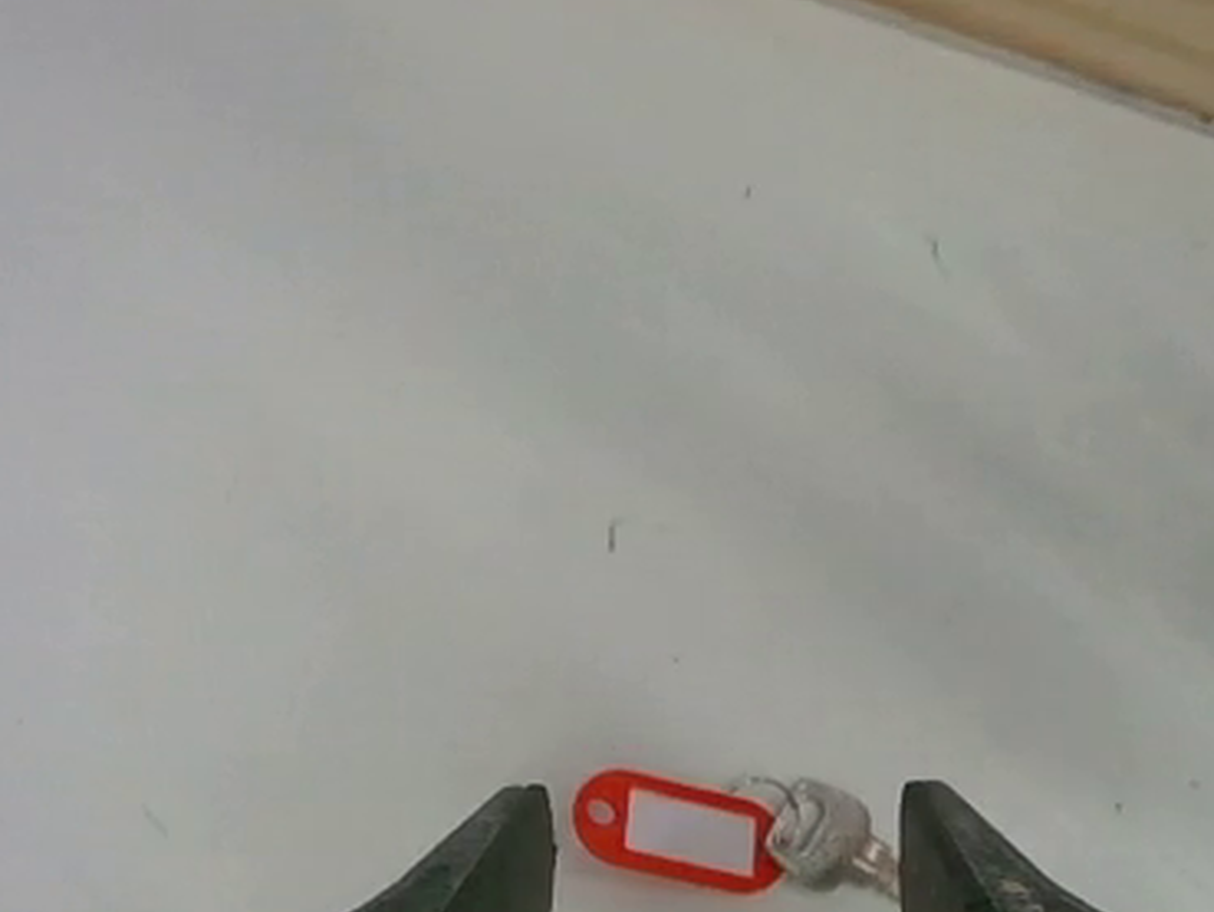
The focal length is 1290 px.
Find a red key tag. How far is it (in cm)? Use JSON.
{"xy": [643, 824], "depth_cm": 27.7}
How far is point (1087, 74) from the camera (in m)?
0.41
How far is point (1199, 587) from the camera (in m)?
0.33
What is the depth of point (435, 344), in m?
0.34
